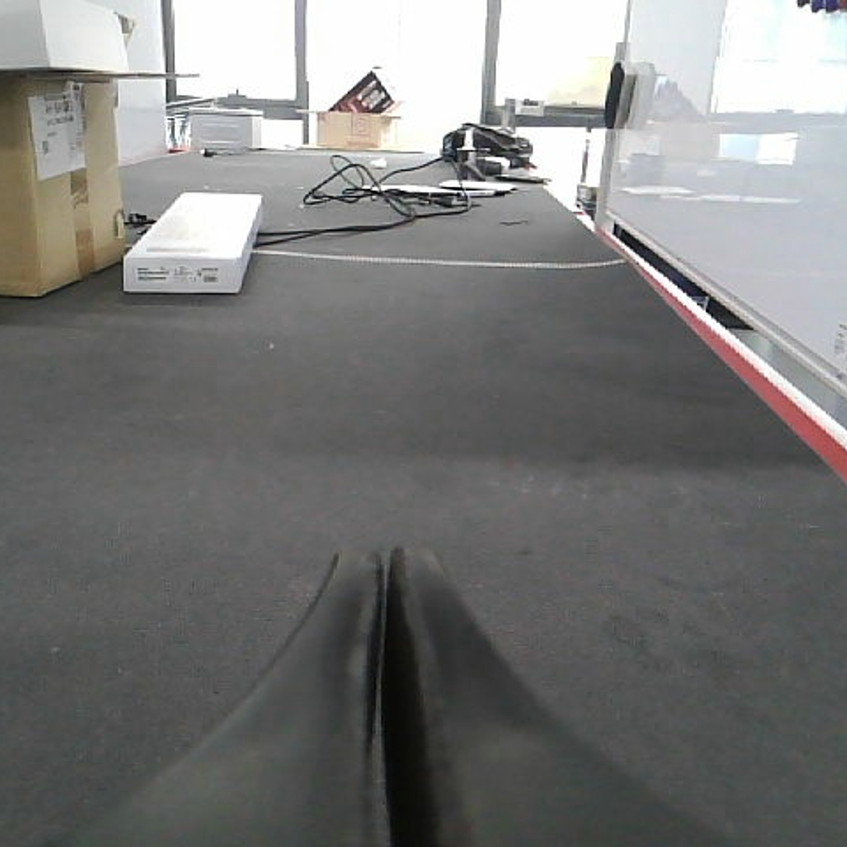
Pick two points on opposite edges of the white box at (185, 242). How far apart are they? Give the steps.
Actual size: about 14.4 cm
Edge pixels: (138, 242), (253, 242)
Apparent size = 253 - 138 = 115 px
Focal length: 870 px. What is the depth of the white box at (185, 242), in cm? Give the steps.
Distance = focal length * actual size / apparent size = 870 * 14.4 / 115 = 108.9 cm
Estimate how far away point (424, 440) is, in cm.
65.7
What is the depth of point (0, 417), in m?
0.68
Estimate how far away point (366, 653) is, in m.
0.09
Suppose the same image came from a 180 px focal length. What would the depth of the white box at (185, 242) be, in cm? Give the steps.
Distance = focal length * actual size / apparent size = 180 * 14.4 / 115 = 22.5 cm
